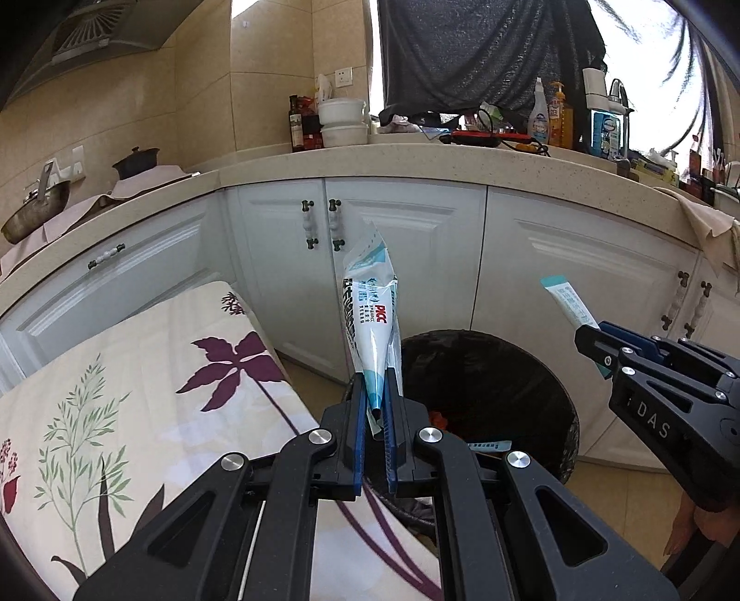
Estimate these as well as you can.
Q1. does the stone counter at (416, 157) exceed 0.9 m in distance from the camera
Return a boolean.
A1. false

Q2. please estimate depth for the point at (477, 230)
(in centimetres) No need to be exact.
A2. Its depth is about 46 cm.

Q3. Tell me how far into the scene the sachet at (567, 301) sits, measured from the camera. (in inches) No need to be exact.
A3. Depth: 6 in.

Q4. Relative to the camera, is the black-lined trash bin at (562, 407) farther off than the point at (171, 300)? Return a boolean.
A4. false

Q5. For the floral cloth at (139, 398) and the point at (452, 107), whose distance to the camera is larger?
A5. That's the point at (452, 107).

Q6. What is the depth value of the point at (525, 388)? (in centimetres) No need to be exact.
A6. 33 cm from the camera.

